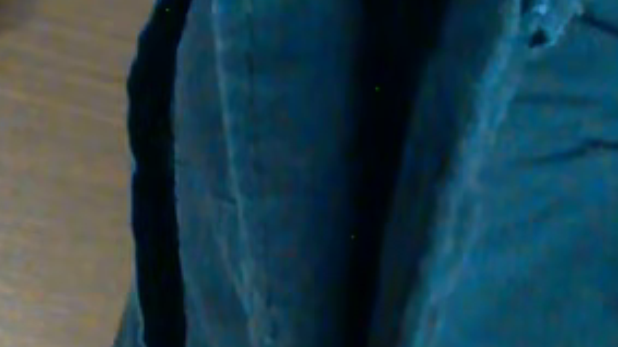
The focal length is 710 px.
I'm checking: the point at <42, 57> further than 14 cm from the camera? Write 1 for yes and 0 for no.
1
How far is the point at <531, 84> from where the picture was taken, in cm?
Roughly 33.0 cm from the viewpoint.
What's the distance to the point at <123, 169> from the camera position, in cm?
29.9 cm, roughly.
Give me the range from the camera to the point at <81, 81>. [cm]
Around 29.6 cm.
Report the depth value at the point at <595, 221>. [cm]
About 34.6 cm from the camera.
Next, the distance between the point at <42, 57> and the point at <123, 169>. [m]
Approximately 0.055 m.
